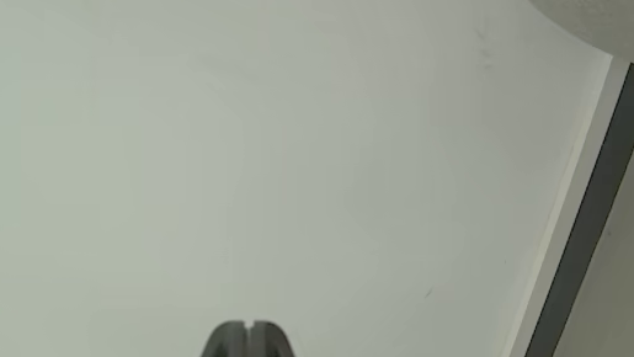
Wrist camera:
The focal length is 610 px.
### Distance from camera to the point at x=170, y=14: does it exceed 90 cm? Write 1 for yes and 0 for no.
0

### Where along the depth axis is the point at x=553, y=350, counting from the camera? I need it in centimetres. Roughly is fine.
around 82 cm

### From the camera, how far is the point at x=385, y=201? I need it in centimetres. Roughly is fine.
around 72 cm

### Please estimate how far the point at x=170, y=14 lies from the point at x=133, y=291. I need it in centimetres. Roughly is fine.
around 31 cm

